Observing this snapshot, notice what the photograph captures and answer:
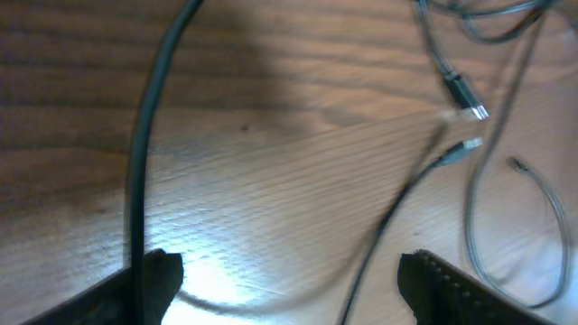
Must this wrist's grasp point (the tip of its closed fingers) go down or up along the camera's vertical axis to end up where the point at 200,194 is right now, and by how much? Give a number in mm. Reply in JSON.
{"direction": "up", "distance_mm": 19}

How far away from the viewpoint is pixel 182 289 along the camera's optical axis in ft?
0.44

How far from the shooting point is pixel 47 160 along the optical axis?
10.5 centimetres

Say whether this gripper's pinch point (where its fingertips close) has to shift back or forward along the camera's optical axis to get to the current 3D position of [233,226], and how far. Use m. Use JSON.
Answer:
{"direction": "forward", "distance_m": 0.049}

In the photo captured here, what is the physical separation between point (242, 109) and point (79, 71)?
6.5 cm

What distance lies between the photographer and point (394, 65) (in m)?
0.19

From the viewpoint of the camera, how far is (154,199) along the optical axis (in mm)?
125

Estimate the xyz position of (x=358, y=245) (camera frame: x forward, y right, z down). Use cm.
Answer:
(18.9, 4.4, 5.3)

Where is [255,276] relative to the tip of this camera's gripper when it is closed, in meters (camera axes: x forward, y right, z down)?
(0.059, -0.018, 0.026)

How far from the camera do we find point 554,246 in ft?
1.17

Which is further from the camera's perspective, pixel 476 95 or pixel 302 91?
pixel 476 95

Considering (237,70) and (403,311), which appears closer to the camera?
(237,70)

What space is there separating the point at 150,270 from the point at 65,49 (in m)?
0.09

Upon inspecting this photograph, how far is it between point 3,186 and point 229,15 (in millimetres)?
108

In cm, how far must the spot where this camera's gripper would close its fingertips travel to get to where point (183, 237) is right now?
6.1

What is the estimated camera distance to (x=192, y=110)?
0.421ft

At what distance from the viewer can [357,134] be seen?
0.580 ft

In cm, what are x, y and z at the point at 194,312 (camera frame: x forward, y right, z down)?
(14.0, -4.6, 7.2)

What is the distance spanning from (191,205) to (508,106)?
11.14 inches

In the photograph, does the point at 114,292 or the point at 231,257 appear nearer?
the point at 114,292

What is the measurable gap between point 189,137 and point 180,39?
41 millimetres

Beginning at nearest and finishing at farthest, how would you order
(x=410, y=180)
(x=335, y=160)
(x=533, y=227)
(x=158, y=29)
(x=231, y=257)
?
(x=158, y=29) → (x=231, y=257) → (x=335, y=160) → (x=410, y=180) → (x=533, y=227)

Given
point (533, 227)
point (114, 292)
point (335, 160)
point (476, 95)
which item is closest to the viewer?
point (114, 292)

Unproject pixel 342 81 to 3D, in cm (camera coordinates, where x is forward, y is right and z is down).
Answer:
(16.7, 2.9, -4.6)

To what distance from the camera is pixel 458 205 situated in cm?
24.1

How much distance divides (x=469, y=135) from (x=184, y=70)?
222 mm

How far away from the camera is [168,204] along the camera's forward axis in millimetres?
128
